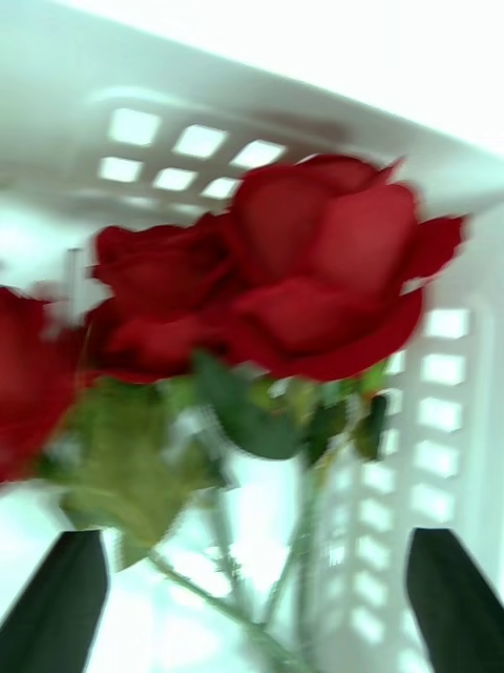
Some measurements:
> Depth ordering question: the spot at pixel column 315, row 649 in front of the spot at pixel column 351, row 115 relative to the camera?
no
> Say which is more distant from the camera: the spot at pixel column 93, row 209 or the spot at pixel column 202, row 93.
the spot at pixel column 93, row 209
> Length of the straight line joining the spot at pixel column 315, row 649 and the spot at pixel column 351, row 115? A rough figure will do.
0.31 m
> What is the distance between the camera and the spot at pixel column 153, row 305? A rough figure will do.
0.15 m
